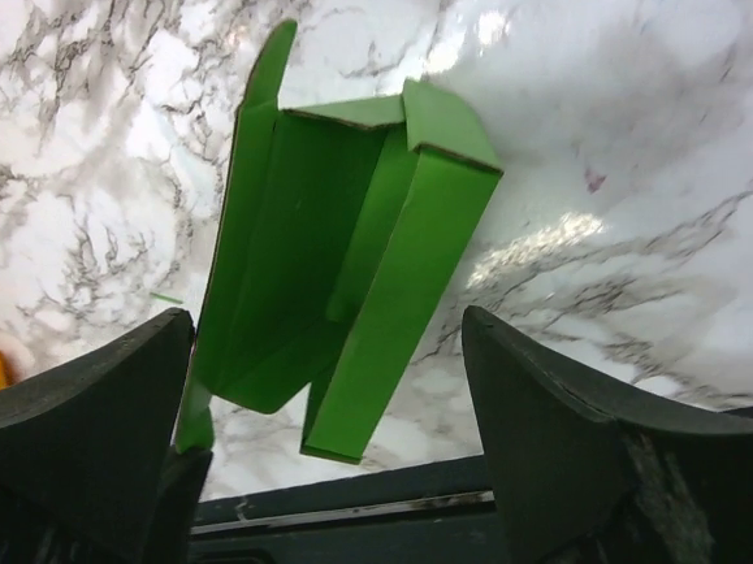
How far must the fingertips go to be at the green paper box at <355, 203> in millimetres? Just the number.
86
